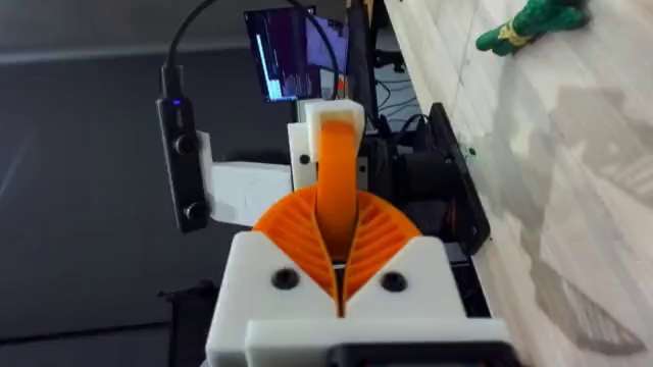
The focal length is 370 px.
| nearer to lens (the spot at pixel column 450, row 89 / the spot at pixel column 41, row 330) | The spot at pixel column 450, row 89 |
| the spot at pixel column 450, row 89 to the spot at pixel column 193, row 86 straight line | 177 centimeters |
| the spot at pixel column 145, row 52 or the spot at pixel column 441, row 181 nearer camera | The spot at pixel column 441, row 181 |
| d(the spot at pixel column 251, row 118, the spot at pixel column 41, row 330) | 126 centimeters |
| the spot at pixel column 193, row 86 z distance from camera | 196 centimeters |
| line length the spot at pixel column 145, row 52 to the spot at pixel column 441, row 181 | 209 centimeters |
| the spot at pixel column 251, row 118 camera depth | 189 centimeters |
